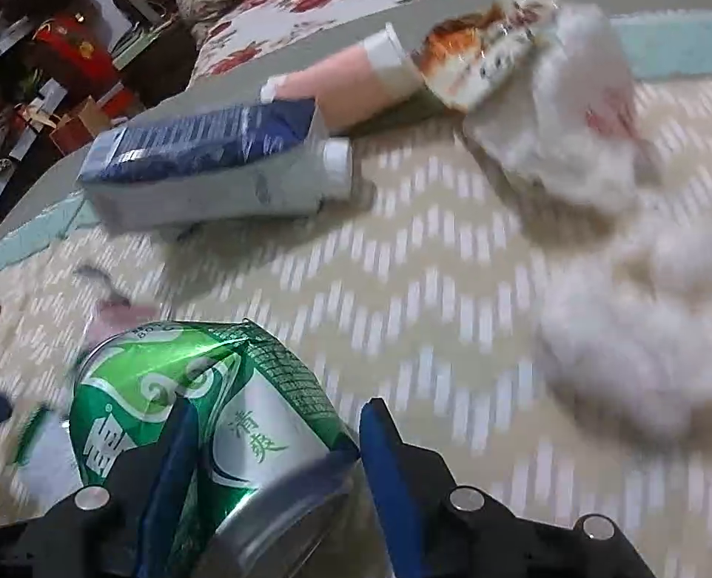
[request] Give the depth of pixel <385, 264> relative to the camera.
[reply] About 0.188 m
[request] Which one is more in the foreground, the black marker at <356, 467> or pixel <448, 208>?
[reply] Not in frame
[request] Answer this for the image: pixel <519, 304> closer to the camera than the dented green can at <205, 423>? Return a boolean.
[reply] False
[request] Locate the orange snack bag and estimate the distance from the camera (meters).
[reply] <486, 46>, 0.168 m
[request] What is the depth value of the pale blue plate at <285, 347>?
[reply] Not in the image
